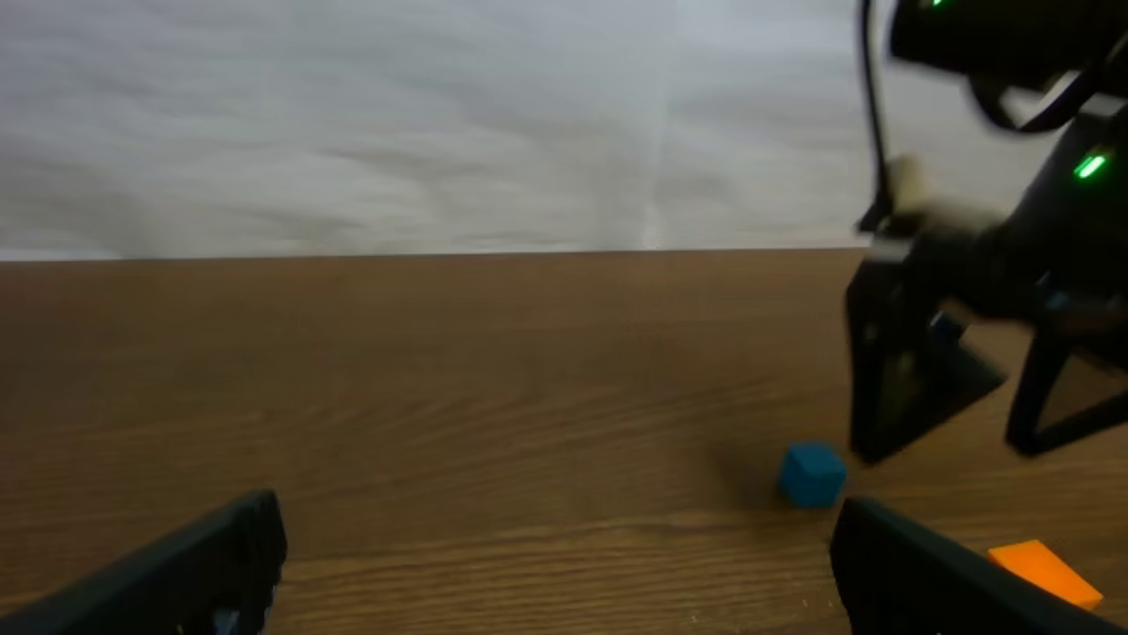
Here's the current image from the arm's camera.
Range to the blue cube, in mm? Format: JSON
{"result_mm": 332}

